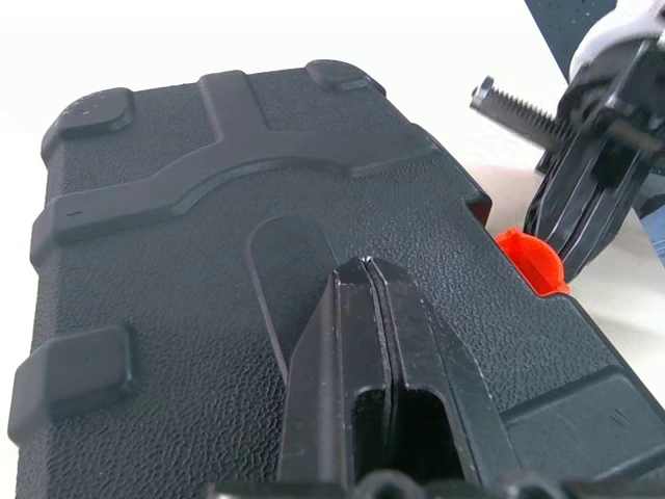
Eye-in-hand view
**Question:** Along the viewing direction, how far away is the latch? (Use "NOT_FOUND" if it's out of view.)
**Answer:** 15.1 cm

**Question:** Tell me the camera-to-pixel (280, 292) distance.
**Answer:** 10.6 cm

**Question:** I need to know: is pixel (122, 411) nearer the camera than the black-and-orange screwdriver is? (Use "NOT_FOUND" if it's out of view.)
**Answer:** NOT_FOUND

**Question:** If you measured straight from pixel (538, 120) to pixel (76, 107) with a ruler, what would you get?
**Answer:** 19.0 cm

